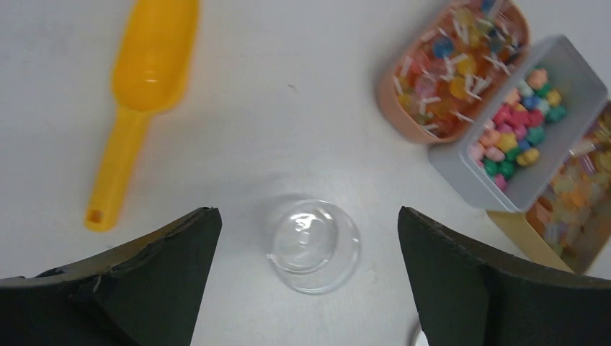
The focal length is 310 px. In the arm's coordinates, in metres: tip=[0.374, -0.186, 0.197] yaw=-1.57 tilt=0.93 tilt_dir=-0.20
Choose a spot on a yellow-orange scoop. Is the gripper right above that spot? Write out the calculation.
Yellow-orange scoop: pixel (149, 77)
Going straight down, the gripper lands at: (262, 198)
Gap right in the picture ≈ -0.103 m
Gap up in the picture ≈ 0.106 m
Picture right, in the arm's axes = (cos(yaw), sin(yaw)) = (cos(-1.57), sin(-1.57)) = (0.001, -1.000)
Picture up, in the arm's axes = (-sin(yaw), cos(yaw)) = (1.000, 0.001)
Move = gap right × picture right + gap up × picture up = -0.103 × (0.001, -1.000) + 0.106 × (1.000, 0.001) = (0.106, 0.103) m
New position = tip + move = (0.374, -0.186) + (0.106, 0.103) = (0.480, -0.083) m
Distance to move = √(0.106² + 0.103²) = 0.148 m
Lined up (within 0.02 m)? 0.148 ≥ 0.02, so no
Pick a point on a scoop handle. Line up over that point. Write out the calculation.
Scoop handle: pixel (130, 127)
Going straight down, the gripper lands at: (262, 198)
Gap right in the picture ≈ -0.115 m
Gap up in the picture ≈ 0.060 m
Picture right, in the arm's axes = (cos(yaw), sin(yaw)) = (cos(-1.57), sin(-1.57)) = (0.001, -1.000)
Picture up, in the arm's axes = (-sin(yaw), cos(yaw)) = (1.000, 0.001)
Move = gap right × picture right + gap up × picture up = -0.115 × (0.001, -1.000) + 0.060 × (1.000, 0.001) = (0.060, 0.115) m
New position = tip + move = (0.374, -0.186) + (0.060, 0.115) = (0.434, -0.071) m
Distance to move = √(0.060² + 0.115²) = 0.130 m
Lined up before the move (within 0.02 m)? 0.130 ≥ 0.02, so no
